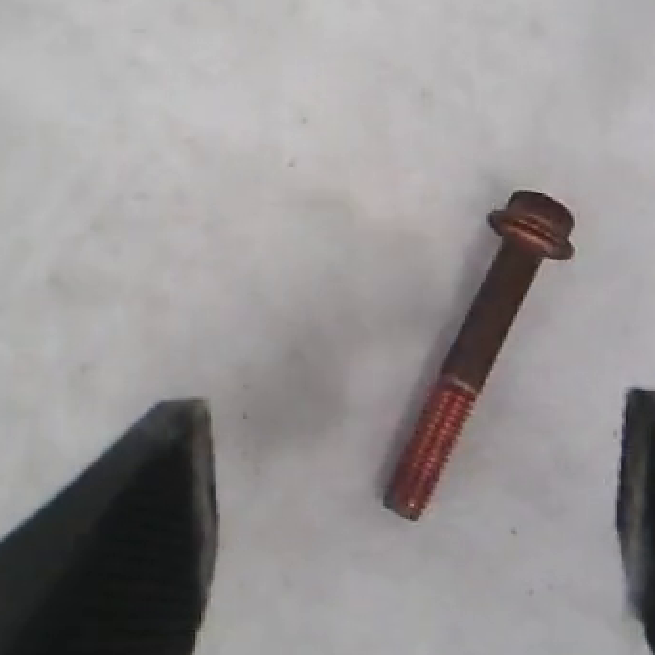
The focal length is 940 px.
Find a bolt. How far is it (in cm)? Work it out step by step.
Location: (491, 339)
Edge pixels: (385, 487), (550, 200)
Size in the image = √((550 − 385)² + (487 − 200)²) = 331 px
Actual size ≈ 7.6 cm
Depth = focal length × actual size ÷ size in the image = 940 × 7.6 ÷ 331 = 21.6 cm
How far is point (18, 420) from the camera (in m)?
0.190
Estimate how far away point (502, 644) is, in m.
0.208
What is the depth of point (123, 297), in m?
0.203
